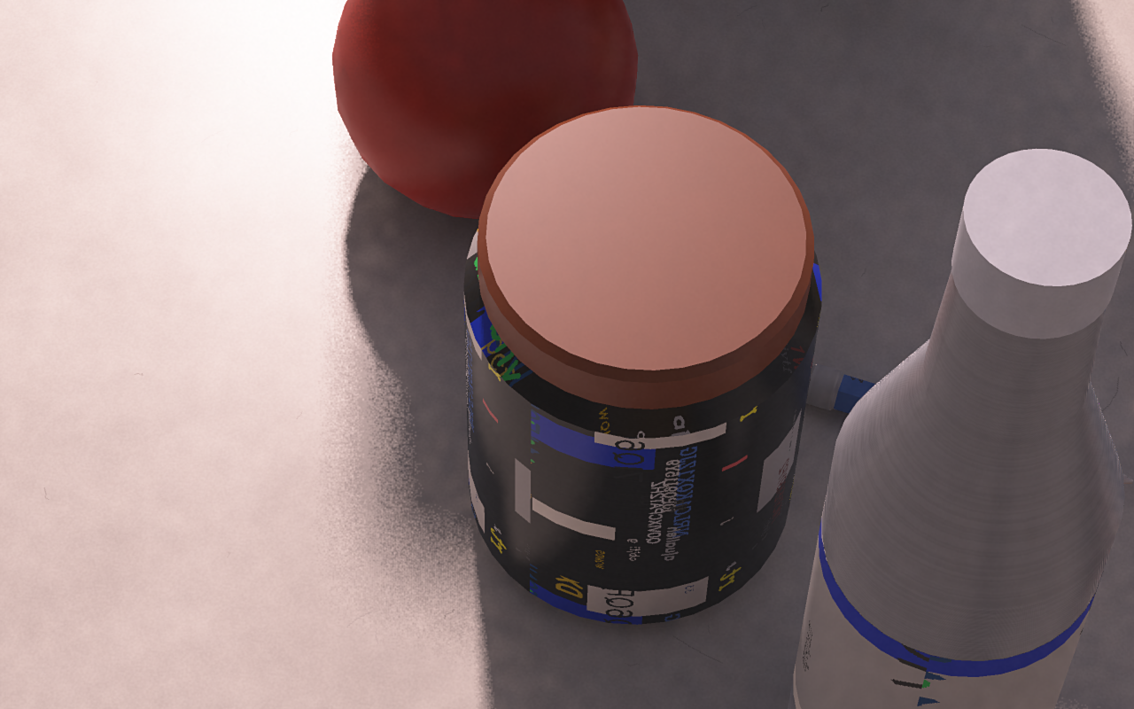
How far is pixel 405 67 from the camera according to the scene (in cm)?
74.7

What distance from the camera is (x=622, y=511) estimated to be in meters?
0.681

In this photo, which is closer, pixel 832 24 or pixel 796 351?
pixel 796 351

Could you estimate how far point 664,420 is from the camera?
25.65 inches

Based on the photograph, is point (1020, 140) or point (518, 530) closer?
point (518, 530)

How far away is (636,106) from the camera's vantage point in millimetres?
678

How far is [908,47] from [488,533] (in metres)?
0.205

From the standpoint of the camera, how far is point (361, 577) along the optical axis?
0.741 m

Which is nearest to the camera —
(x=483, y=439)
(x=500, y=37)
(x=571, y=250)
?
(x=571, y=250)

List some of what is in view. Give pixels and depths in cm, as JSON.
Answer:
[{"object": "jar", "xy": [638, 362], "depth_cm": 63.9}]

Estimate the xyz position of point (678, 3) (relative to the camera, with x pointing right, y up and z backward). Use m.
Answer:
(0.032, 0.101, -0.843)

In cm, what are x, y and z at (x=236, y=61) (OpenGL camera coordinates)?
(-9.4, 8.3, -82.9)

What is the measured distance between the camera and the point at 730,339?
643 mm

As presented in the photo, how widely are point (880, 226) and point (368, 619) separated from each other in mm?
182

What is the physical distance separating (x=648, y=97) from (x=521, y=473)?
0.570ft

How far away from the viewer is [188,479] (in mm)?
756

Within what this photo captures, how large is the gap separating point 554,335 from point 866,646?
97mm

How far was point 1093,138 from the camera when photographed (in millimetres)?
819
